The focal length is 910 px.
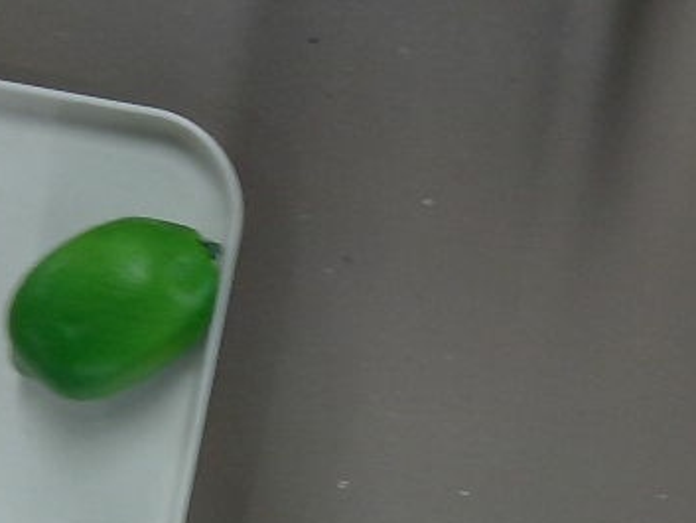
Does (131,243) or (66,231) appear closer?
(131,243)

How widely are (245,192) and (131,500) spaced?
0.114 meters

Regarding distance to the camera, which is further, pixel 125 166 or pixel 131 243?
pixel 125 166

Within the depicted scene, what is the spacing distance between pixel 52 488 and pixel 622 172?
0.727ft

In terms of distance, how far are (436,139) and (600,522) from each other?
14.2cm

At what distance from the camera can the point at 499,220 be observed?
1.013ft

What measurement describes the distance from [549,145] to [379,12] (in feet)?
0.234

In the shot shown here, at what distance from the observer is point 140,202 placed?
1.011 feet

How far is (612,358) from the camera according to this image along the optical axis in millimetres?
308

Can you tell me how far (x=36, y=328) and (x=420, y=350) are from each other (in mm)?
125

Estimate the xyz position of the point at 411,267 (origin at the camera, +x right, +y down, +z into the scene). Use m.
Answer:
(0.021, 0.002, 0.310)

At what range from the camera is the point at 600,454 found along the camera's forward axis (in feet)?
1.016

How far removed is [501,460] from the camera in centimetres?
31.0

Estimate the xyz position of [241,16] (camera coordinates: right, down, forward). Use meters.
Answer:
(-0.036, -0.081, 0.309)

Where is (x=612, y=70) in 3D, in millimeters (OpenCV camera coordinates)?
(87, -63, 307)

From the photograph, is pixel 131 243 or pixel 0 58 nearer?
pixel 131 243

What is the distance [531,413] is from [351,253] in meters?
0.082

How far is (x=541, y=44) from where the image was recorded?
0.308 metres

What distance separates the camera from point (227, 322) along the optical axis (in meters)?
0.310

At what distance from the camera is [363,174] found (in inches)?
12.18

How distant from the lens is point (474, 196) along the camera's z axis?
30.9 cm
